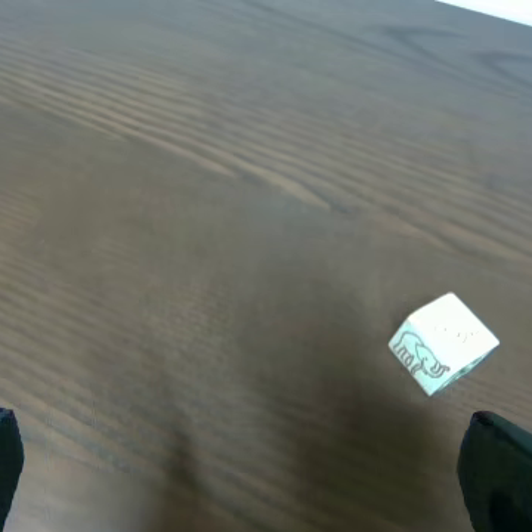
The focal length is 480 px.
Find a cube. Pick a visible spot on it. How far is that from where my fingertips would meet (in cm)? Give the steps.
Where the fingertips would meet: pixel (232, 436), depth ≈ 9.5 cm
Cube: pixel (442, 342), depth ≈ 20.5 cm
Forward = object depth − fingertip depth = 20.5 − 9.5 = 11.0 cm
Right of the fingertips ≈ 8.9 cm
Down from the fingertips ≈ -0.2 cm
Total distance = √(forward² + right² + down²) = √(11.0² + 8.9² + (-0.2)²) = 14.2 cm
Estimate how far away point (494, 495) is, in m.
0.08
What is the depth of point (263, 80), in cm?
36.3
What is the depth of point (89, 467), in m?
0.19
